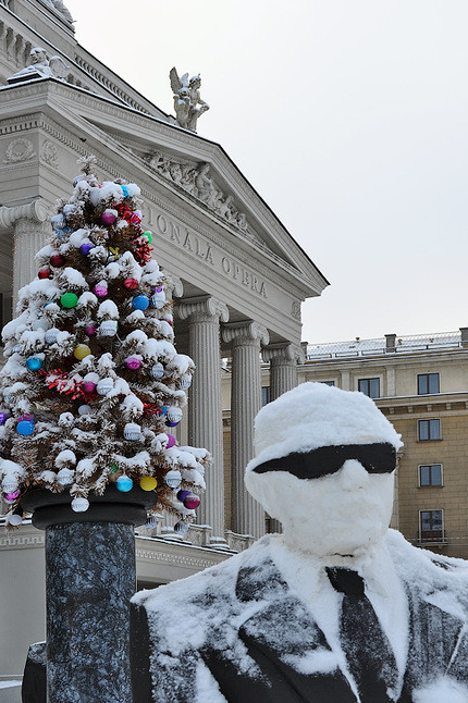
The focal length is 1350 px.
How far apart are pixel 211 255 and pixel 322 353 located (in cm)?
2798

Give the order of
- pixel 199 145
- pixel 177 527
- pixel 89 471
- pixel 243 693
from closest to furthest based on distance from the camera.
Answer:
pixel 243 693
pixel 89 471
pixel 177 527
pixel 199 145

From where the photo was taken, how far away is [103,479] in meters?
11.9

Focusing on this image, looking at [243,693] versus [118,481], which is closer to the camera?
[243,693]

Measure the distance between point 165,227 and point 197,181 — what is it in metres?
2.56

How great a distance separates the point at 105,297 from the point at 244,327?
27606mm

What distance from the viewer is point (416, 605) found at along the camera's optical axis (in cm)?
335

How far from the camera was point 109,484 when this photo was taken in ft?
39.4

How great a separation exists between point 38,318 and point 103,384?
1.04m

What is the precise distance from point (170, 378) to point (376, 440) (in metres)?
10.4

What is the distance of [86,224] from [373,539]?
10596 mm

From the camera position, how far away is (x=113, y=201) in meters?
13.6

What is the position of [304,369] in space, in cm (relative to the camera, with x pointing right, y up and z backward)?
(331, -85, -6369)

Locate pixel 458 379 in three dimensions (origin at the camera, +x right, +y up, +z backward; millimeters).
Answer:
(10280, -1269, -61797)

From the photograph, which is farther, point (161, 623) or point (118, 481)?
point (118, 481)

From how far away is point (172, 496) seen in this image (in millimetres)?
13350

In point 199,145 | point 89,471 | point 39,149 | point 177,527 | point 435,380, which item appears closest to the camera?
point 89,471

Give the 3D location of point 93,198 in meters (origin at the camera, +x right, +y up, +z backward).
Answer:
(-1.41, 1.53, -13.51)

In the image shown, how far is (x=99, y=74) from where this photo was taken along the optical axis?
1718 inches

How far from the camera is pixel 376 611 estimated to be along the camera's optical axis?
330 cm

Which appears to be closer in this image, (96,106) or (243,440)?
(96,106)

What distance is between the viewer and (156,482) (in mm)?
12604

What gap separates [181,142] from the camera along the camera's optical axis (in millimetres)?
35596
